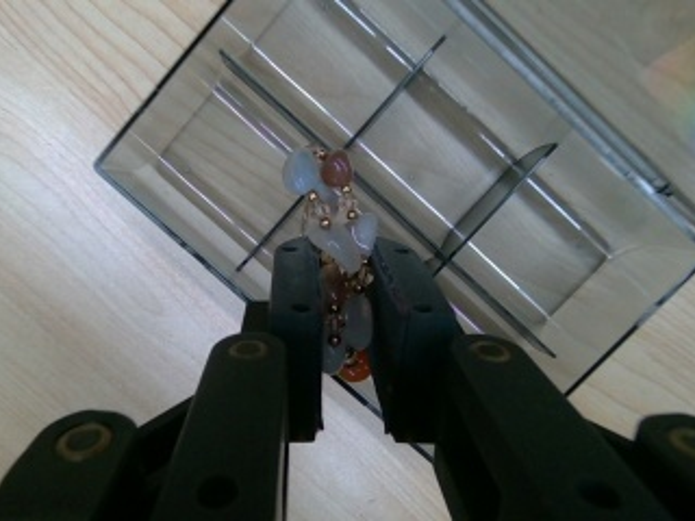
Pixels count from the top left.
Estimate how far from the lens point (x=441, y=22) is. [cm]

~19.7 cm

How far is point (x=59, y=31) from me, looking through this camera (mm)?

~189 mm

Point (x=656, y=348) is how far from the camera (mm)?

~228 mm

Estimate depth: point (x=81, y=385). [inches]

~8.3 in

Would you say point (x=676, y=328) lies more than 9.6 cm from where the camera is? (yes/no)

yes

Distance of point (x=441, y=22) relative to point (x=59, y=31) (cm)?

~16.1 cm

